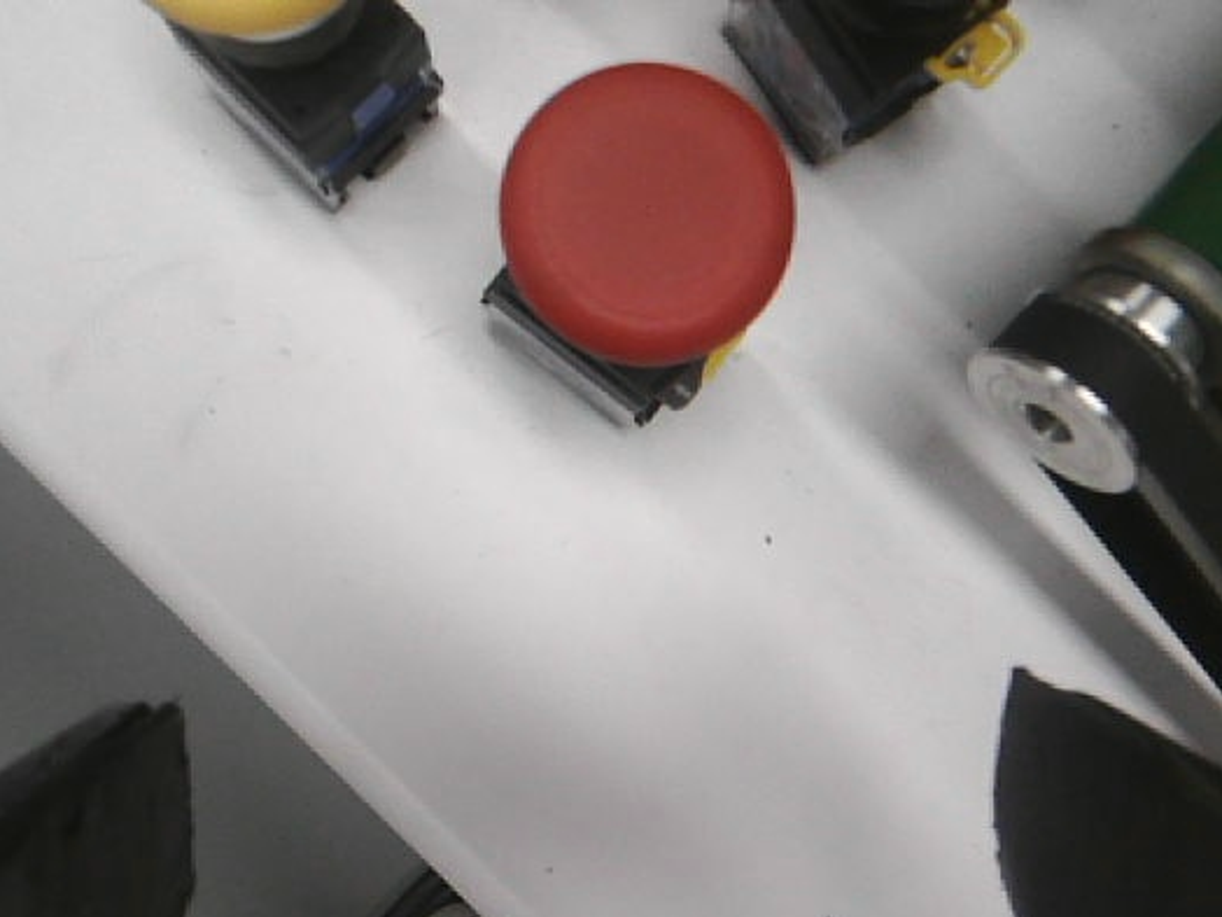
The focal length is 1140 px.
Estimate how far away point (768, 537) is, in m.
0.220
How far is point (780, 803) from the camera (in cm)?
21.7
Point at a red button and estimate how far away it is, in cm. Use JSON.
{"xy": [644, 185], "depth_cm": 14.6}
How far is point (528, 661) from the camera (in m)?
0.215
